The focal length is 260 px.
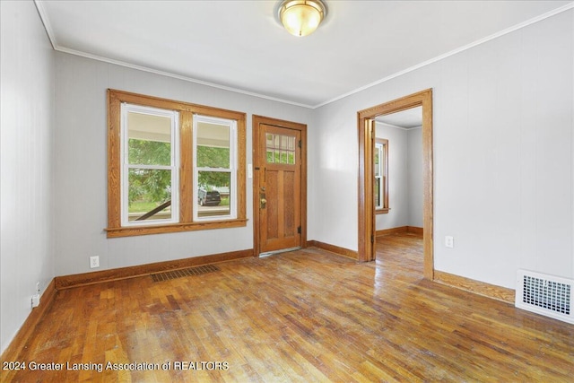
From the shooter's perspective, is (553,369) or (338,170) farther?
(338,170)

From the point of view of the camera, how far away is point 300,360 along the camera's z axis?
175 centimetres

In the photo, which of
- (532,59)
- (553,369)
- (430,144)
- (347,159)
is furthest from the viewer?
(347,159)

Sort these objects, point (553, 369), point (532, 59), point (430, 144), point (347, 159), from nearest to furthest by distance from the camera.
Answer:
1. point (553, 369)
2. point (532, 59)
3. point (430, 144)
4. point (347, 159)

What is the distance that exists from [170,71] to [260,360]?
3.53m

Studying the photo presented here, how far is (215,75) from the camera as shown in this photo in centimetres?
367

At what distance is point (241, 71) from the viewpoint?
3.53 m

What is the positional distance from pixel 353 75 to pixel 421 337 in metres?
3.19

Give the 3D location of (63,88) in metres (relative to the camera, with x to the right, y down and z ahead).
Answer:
(-2.52, -1.16, 2.98)

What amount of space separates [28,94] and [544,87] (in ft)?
14.4

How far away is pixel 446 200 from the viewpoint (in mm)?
3121

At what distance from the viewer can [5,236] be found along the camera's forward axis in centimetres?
163

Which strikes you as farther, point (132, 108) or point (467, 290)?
point (132, 108)

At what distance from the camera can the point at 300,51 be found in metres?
3.02

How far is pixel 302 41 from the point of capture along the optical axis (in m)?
2.80

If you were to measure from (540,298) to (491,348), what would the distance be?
981 mm

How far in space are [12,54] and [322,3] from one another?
2.24 meters

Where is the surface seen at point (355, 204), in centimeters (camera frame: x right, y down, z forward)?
(110, 22, 426)

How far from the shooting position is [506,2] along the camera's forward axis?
2199 mm

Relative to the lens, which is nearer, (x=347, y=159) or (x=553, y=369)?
(x=553, y=369)

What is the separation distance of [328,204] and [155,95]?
3.19 m

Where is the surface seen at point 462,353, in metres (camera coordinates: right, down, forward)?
(1.20, 1.11, 1.81)

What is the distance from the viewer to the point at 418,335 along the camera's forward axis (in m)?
2.02
